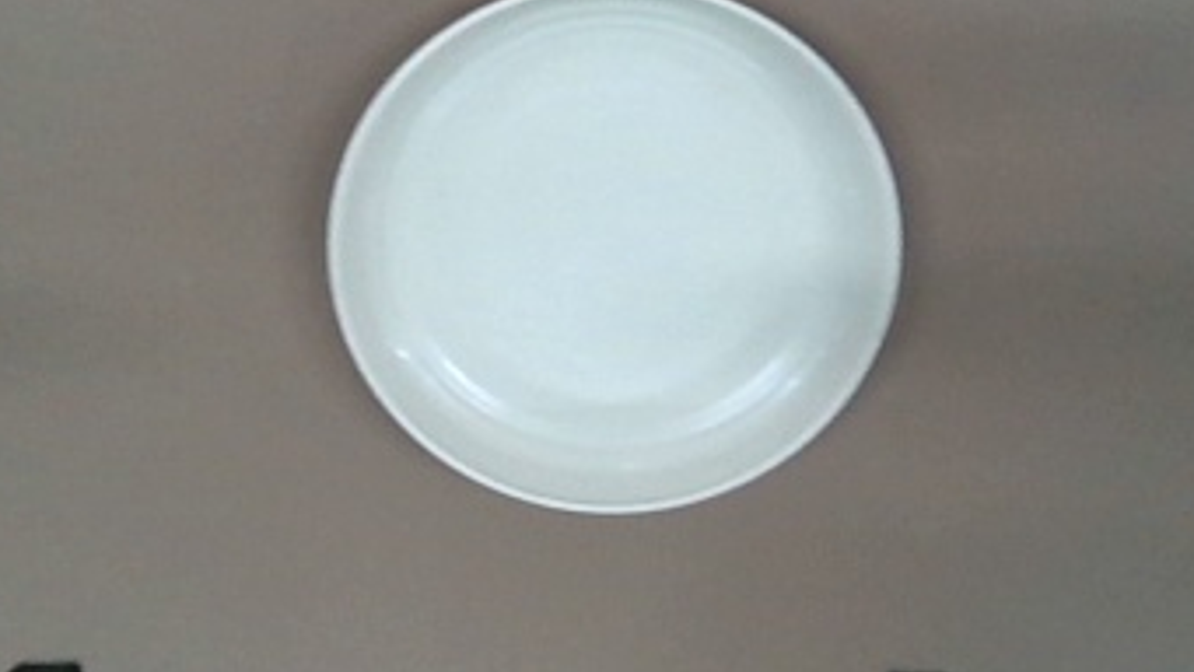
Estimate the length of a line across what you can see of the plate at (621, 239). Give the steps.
Actual span ~ 19.8 cm
Edges: (330, 246), (898, 246)
Span in the image = 898 - 330 = 568 px
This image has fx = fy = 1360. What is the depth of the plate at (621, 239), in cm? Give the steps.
Depth = focal length * actual span / span in the image = 1360 * 19.8 / 568 = 47.4 cm
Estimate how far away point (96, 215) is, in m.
0.496
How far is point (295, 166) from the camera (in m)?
0.489
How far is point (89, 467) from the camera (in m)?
0.529
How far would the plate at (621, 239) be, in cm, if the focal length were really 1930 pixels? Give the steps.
Depth = focal length * actual span / span in the image = 1930 * 19.8 / 568 = 67.3 cm
